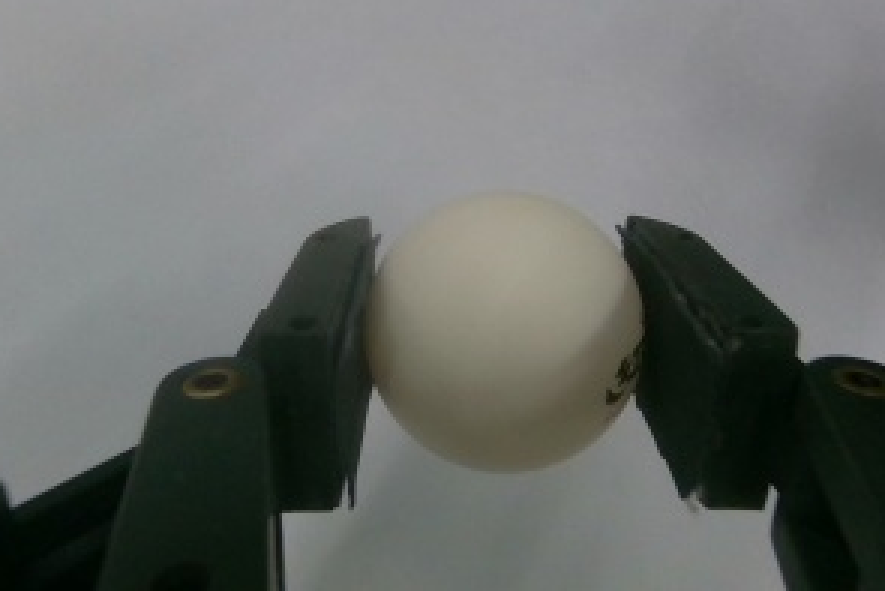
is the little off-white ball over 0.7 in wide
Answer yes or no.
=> Yes.
